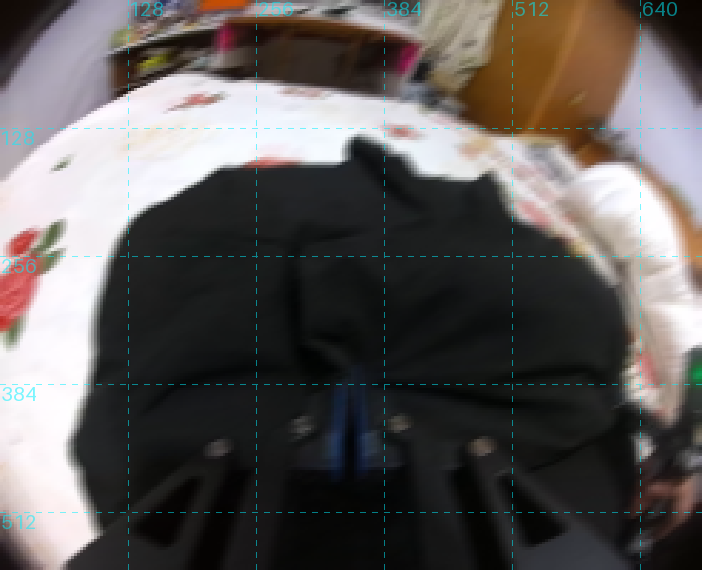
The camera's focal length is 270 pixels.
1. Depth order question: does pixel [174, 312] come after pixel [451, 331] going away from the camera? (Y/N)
N
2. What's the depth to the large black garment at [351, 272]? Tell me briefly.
Approximately 0.148 metres.
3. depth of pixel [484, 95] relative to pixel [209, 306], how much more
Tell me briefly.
By about 1.009 metres.
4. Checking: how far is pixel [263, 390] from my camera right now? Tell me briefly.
Around 0.110 metres.
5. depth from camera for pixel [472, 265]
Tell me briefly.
0.166 metres from the camera.
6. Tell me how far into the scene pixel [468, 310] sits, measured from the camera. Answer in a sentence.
Its depth is about 0.150 metres.
